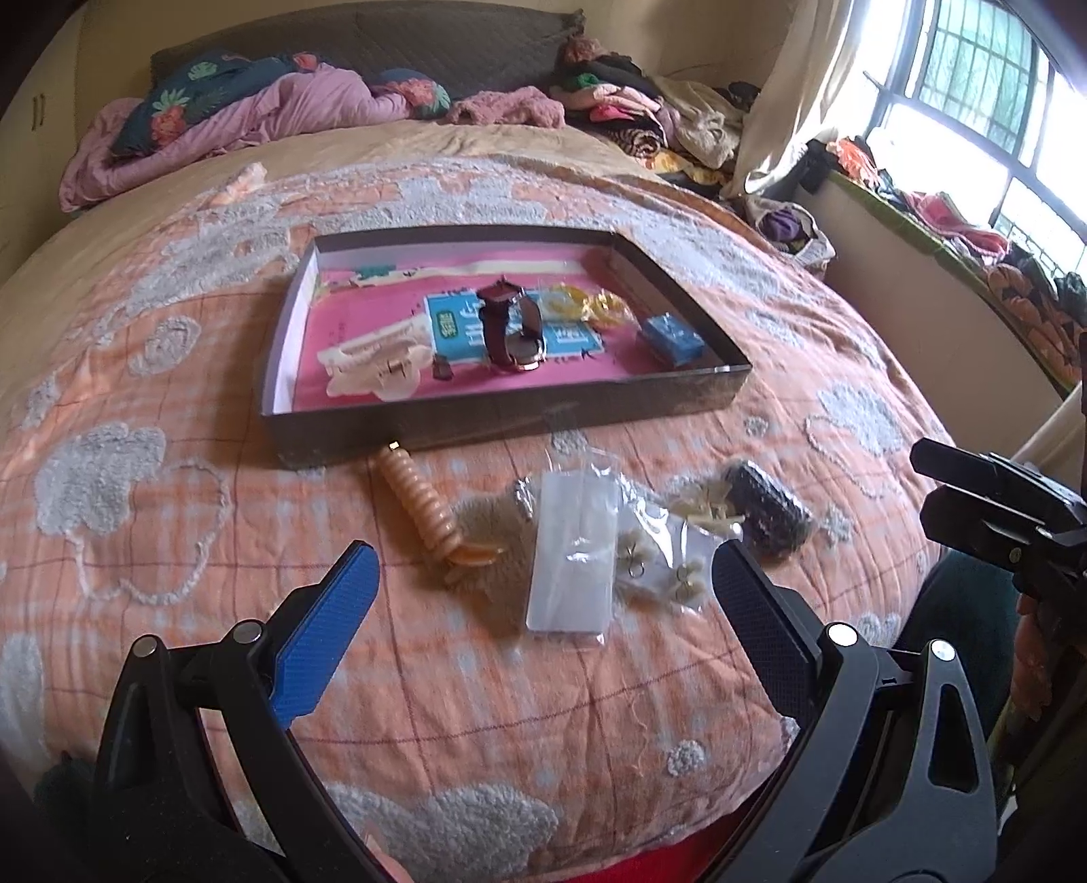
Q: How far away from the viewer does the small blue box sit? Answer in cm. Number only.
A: 28
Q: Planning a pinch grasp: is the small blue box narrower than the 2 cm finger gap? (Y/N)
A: N
